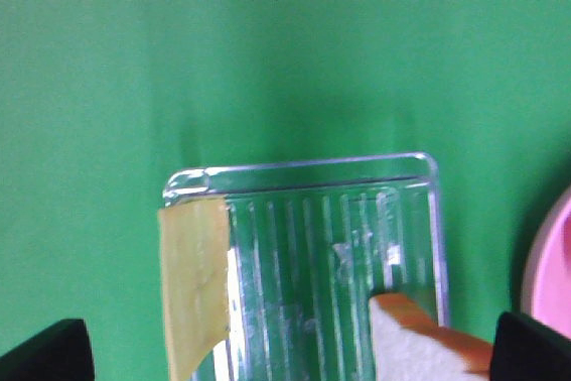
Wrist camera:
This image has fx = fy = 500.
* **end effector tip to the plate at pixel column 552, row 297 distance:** 0.218 m
